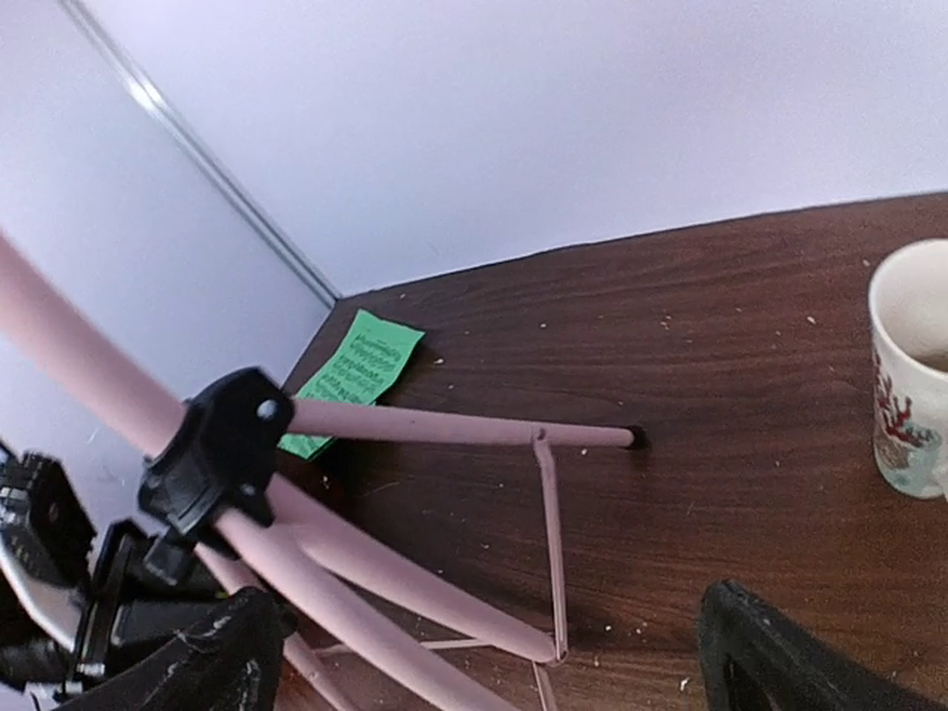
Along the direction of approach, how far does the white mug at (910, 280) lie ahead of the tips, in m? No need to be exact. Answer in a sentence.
In the gripper's forward direction, the gap from the tips to the white mug at (910, 280) measures 0.13 m.
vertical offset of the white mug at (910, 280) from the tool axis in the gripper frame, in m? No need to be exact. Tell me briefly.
You'd move 0.04 m up.
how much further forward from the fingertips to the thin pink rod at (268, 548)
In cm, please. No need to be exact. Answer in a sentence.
Depth-wise, along the approach, the thin pink rod at (268, 548) lies in front of the fingers by 3 cm.
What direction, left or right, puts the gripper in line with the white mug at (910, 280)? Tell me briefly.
The white mug at (910, 280) lies to the gripper's right.
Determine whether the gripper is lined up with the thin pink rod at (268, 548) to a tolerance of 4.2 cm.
No
